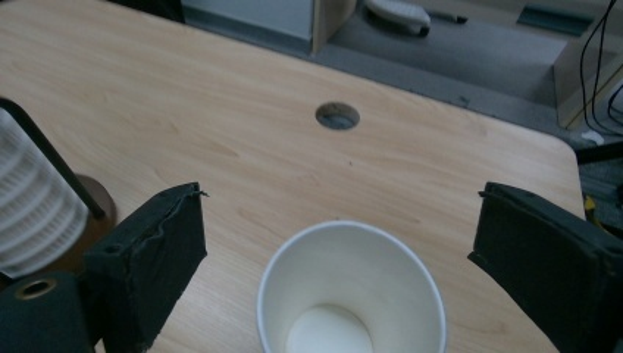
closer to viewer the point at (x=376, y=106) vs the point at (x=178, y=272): the point at (x=178, y=272)
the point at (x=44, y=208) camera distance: 8 inches
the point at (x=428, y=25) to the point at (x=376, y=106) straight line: 64 inches
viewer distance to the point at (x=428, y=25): 67 inches
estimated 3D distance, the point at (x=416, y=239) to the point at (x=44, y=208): 10 inches
